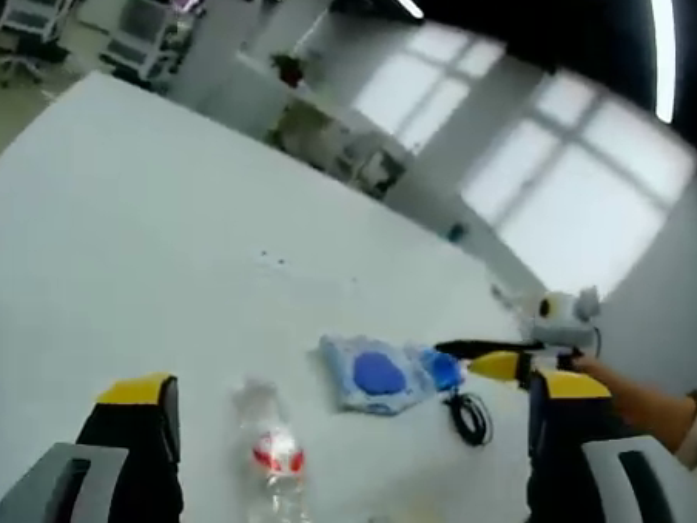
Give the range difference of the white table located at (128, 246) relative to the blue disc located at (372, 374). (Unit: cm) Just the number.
-12
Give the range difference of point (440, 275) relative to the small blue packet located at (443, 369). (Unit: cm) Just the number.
56
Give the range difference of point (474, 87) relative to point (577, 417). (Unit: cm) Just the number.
292
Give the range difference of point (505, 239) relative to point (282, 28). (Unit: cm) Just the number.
-189
